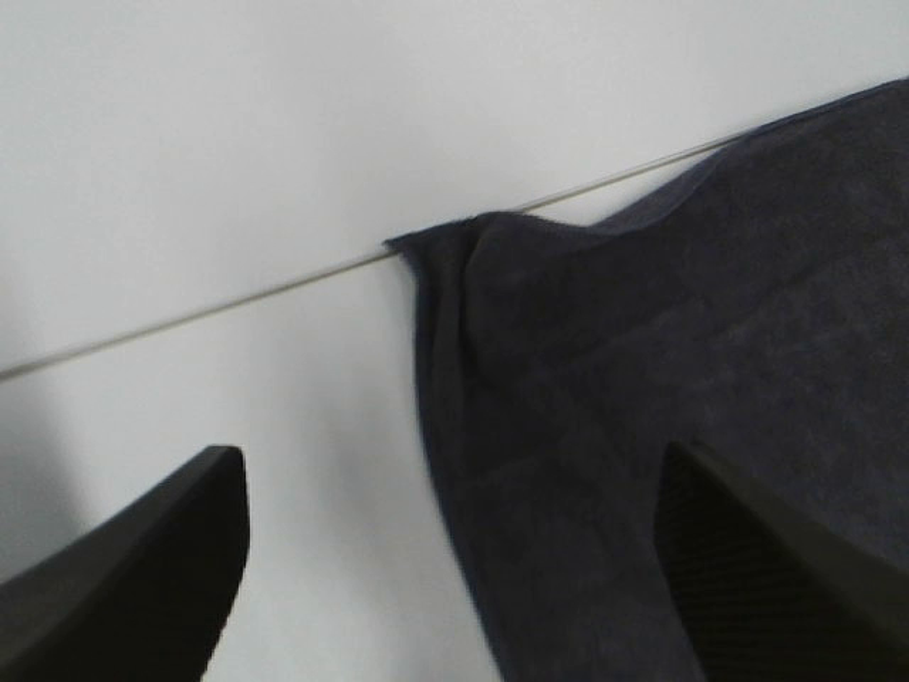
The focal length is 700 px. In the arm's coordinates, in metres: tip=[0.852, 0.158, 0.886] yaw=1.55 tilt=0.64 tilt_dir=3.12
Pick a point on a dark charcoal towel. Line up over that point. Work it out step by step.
Dark charcoal towel: at (730, 313)
Going straight down, the gripper lands at: (440, 501)
Gap right in the image ~ 0.122 m
Gap up in the image ~ 0.079 m
Image right, in the arm's axes = (cos(yaw), sin(yaw)) = (cos(1.55), sin(1.55)) = (0.021, 1.000)
Image up, in the arm's axes = (-sin(yaw), cos(yaw)) = (-1.000, 0.021)
Move = gap right * image right + gap up * image up = 0.122 * (0.021, 1.000) + 0.079 * (-1.000, 0.021) = (-0.076, 0.124) m
New position = tip + move = (0.852, 0.158) + (-0.076, 0.124) = (0.776, 0.282) m
Length of the move = sqrt((-0.076)**2 + 0.124**2) = 0.145 m
Lined up already (within 0.02 m)? 0.145 >= 0.02, so no
